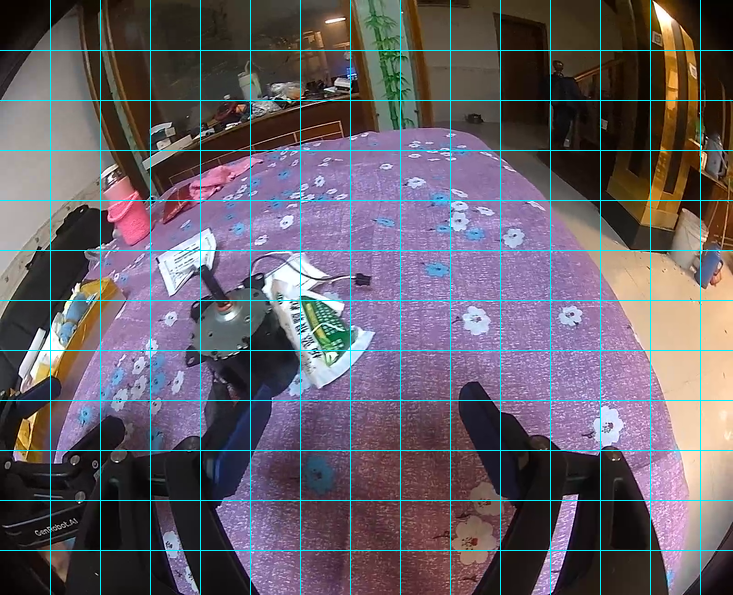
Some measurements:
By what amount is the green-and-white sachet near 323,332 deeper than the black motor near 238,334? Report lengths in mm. 36
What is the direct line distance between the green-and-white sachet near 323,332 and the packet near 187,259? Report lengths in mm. 235
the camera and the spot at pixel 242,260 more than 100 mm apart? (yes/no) Yes
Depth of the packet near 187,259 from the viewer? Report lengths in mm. 295
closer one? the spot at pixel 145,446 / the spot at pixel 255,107 spot at pixel 145,446
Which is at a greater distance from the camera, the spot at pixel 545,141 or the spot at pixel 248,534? spot at pixel 545,141
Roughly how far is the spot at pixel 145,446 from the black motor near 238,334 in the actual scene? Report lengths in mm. 140
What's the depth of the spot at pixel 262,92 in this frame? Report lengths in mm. 991
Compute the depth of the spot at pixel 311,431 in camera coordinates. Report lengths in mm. 154
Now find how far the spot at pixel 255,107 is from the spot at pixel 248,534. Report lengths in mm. 1357
